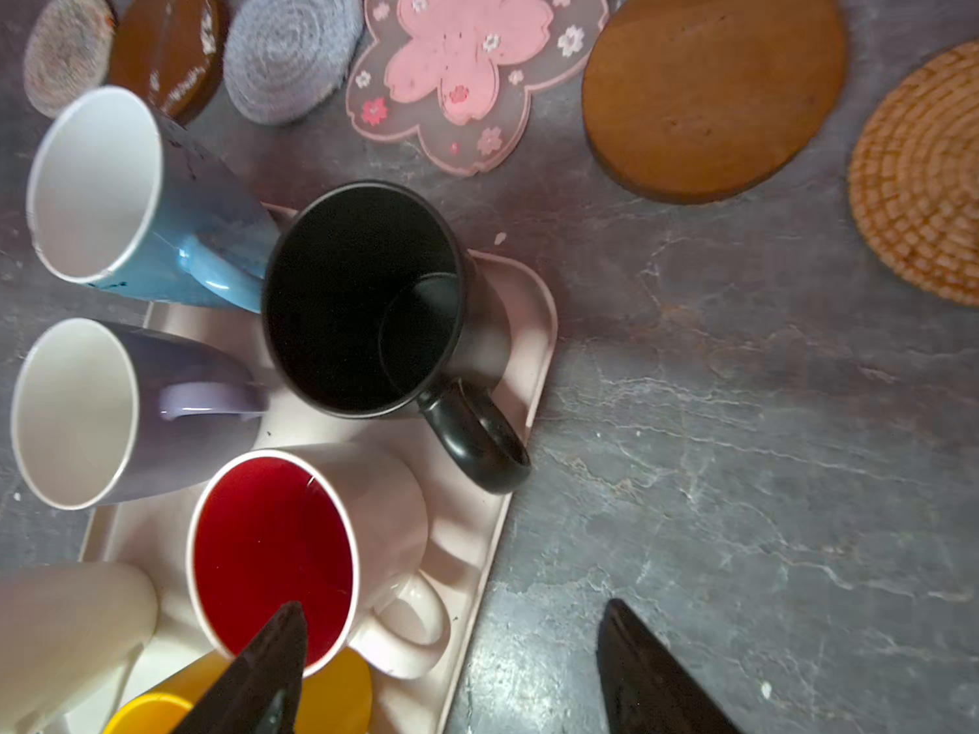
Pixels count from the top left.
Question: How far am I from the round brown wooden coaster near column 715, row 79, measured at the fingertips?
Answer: 0.248 meters.

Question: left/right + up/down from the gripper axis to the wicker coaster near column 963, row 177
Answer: Right by 0.211 meters, then up by 0.078 meters.

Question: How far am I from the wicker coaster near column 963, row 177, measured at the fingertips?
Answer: 0.262 meters.

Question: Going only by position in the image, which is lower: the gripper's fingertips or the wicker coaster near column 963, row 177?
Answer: The gripper's fingertips.

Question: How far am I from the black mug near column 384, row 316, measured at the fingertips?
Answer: 0.180 meters.

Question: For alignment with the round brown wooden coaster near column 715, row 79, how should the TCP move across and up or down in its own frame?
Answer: Right by 0.125 meters, then up by 0.115 meters.

